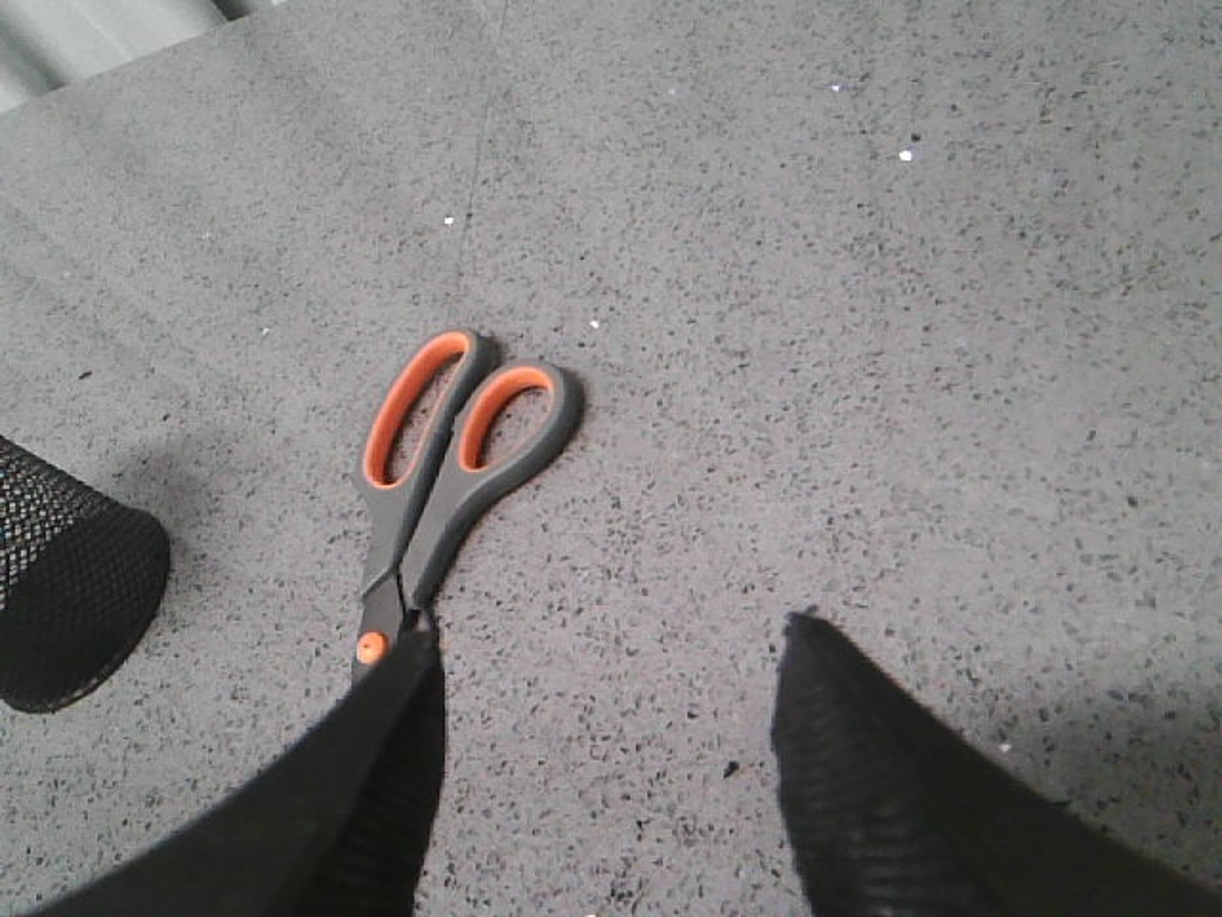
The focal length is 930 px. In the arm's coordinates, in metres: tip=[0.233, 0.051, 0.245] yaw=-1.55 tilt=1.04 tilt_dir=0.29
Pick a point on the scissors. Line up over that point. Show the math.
Scissors: pixel (426, 507)
Spot straight below the gripper: (865, 876)
Gap right in the picture ≈ -0.119 m
Gap up in the picture ≈ 0.120 m
Picture right, in the arm's axes = (cos(yaw), sin(yaw)) = (cos(-1.55), sin(-1.55)) = (0.021, -1.000)
Picture up, in the arm's axes = (-sin(yaw), cos(yaw)) = (1.000, 0.021)
Move = gap right × picture right + gap up × picture up = -0.119 × (0.021, -1.000) + 0.120 × (1.000, 0.021) = (0.118, 0.122) m
Goal = tip + move = (0.233, 0.051) + (0.118, 0.122) = (0.351, 0.173) m
Distance to move = √(0.118² + 0.122²) = 0.170 m
Lined up before the move (within 0.02 m)? 0.170 ≥ 0.02, so no
